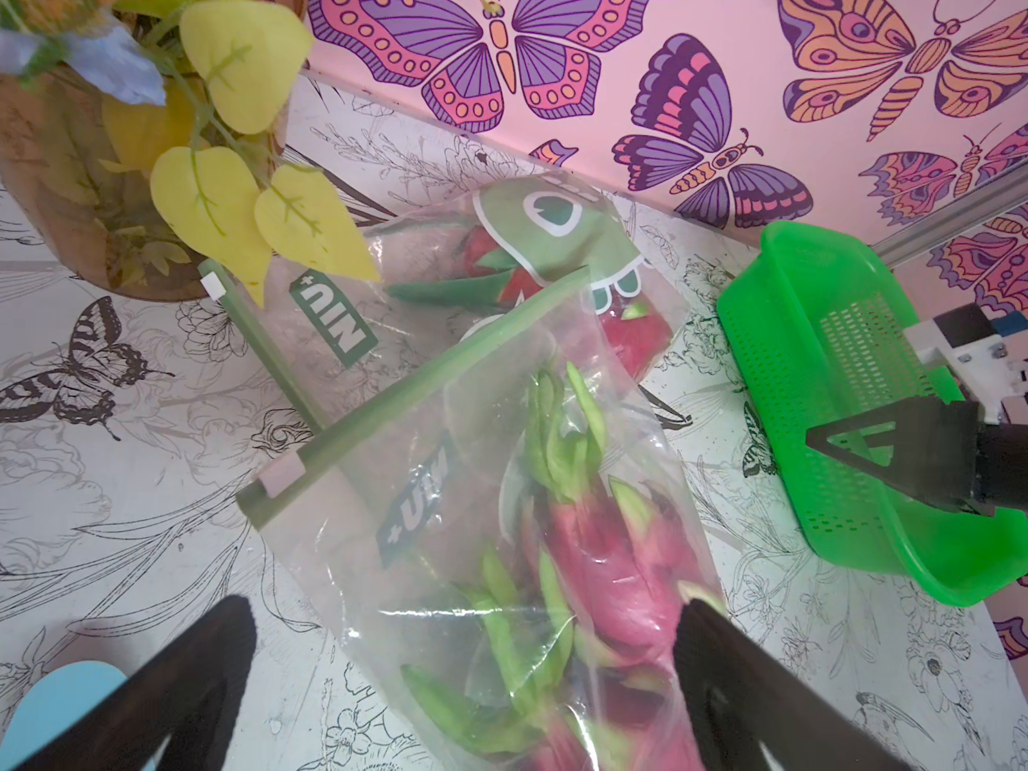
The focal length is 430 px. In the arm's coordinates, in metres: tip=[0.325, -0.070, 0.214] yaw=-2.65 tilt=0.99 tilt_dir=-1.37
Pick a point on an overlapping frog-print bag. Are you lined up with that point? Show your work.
Overlapping frog-print bag: at (551, 226)
Going straight down, the gripper lands at: (333, 613)
Gap right in the image ~ 0.105 m
Gap up in the image ~ 0.230 m
Image right, in the arm's axes = (cos(yaw), sin(yaw)) = (cos(-2.65), sin(-2.65)) = (-0.882, -0.472)
Image up, in the arm's axes = (-sin(yaw), cos(yaw)) = (0.472, -0.882)
Move = gap right * image right + gap up * image up = 0.105 * (-0.882, -0.472) + 0.230 * (0.472, -0.882) = (0.016, -0.252) m
Target = tip + move = (0.325, -0.070) + (0.016, -0.252) = (0.341, -0.322) m
Distance to move = sqrt(0.016**2 + (-0.252)**2) = 0.253 m
Lined up (within 0.02 m)? 0.253 >= 0.02, so no
